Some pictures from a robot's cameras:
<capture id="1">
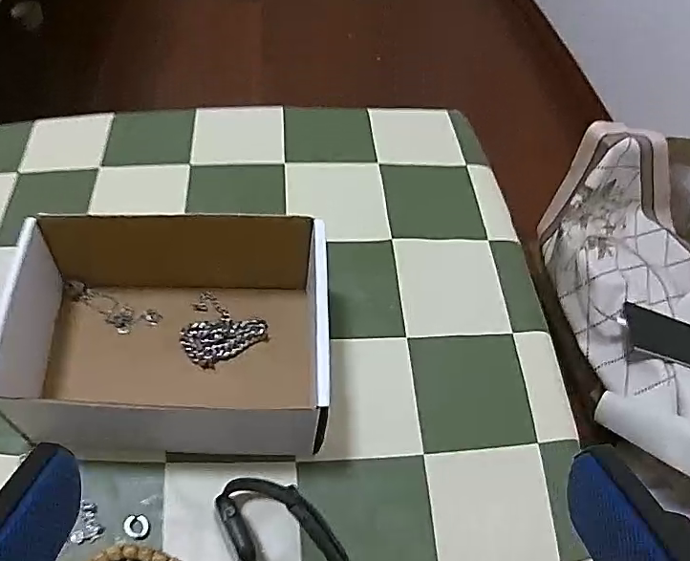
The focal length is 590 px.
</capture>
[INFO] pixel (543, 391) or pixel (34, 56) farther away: Pixel (34, 56).
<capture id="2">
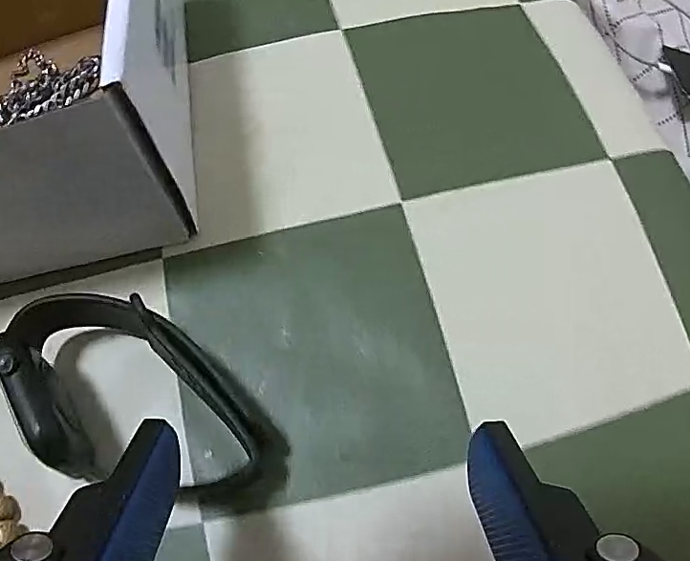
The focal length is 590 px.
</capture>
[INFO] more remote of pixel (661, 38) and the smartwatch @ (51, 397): Pixel (661, 38).
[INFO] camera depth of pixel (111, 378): 16.3 centimetres.
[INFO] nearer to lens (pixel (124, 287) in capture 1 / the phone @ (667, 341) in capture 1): Pixel (124, 287) in capture 1.
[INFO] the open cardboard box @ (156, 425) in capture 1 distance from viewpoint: 28.6 centimetres.
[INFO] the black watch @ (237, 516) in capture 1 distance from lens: 27.9 centimetres.
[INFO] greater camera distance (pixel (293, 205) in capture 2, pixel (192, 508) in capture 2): Pixel (293, 205) in capture 2.
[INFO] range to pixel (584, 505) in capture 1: 10.0 centimetres.
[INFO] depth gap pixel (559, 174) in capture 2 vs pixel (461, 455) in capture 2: 3.3 centimetres.
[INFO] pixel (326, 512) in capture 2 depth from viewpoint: 14.7 centimetres.
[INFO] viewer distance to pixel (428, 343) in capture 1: 38.6 centimetres.
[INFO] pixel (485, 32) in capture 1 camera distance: 149.0 centimetres.
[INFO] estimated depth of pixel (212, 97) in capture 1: 120.2 centimetres.
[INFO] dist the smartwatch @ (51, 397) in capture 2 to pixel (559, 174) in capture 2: 16.7 centimetres.
